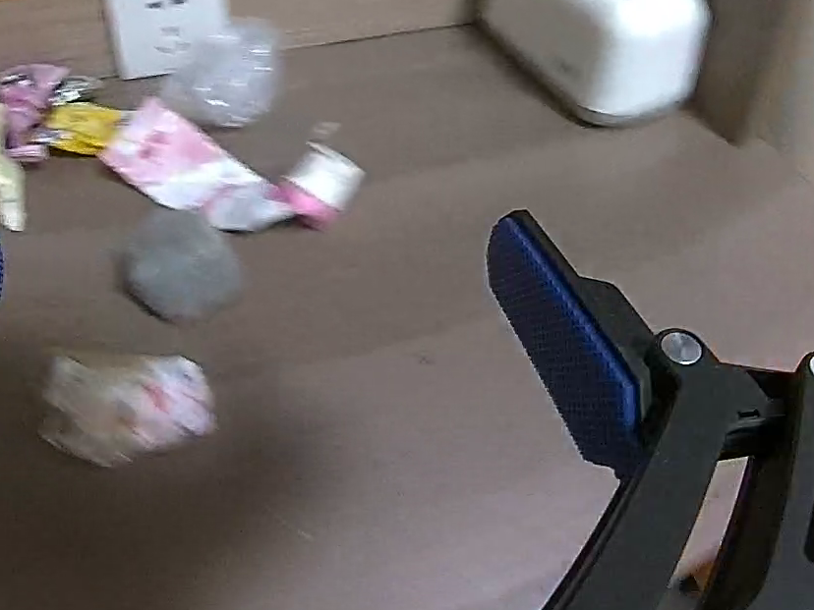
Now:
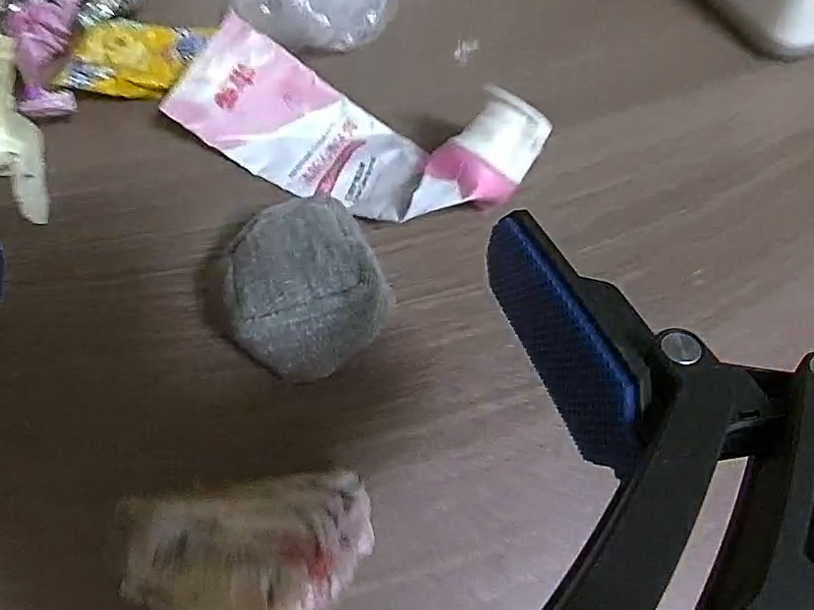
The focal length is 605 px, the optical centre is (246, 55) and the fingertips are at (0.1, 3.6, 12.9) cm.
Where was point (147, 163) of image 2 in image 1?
[90, 196]
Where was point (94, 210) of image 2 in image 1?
[52, 224]
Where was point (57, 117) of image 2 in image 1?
[32, 163]
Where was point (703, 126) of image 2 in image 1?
[524, 176]
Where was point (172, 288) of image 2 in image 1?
[98, 270]
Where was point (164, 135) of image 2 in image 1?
[104, 179]
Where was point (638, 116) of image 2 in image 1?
[459, 171]
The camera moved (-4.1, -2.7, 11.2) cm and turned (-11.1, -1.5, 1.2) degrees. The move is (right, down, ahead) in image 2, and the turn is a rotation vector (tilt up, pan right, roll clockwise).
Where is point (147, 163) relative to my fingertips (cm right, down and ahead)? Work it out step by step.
Same point in image 1: (90, 196)
Lens distortion: too large to triangulate
Estimated depth ≈ 24.6 cm
Right of the camera = (x - centre x) * depth / focal length = (147 - 246) * 24.6 / 605 = -4.0 cm
Down from the camera = (y - centre y) * depth / focal length = (163 - 55) * 24.6 / 605 = 4.4 cm
Offset = (right, down, depth) - fingertips = (-4.0, 4.4, 24.6) - (0.1, 3.6, 12.9) = (-4.1, 0.8, 11.7) cm
If I closed now, would that point be between the fingertips? no
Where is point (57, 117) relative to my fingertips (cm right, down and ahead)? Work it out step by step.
Same point in image 1: (32, 163)
Lens distortion: too large to triangulate
Estimated depth ≈ 27.2 cm
Right of the camera ≈ -8.9 cm
Down from the camera ≈ 2.9 cm
Offset = (right, down, depth) - fingertips = (-8.9, 2.9, 27.2) - (0.1, 3.6, 12.9) = (-9.0, -0.7, 14.3) cm
If I closed now, would that point be between the fingertips? no
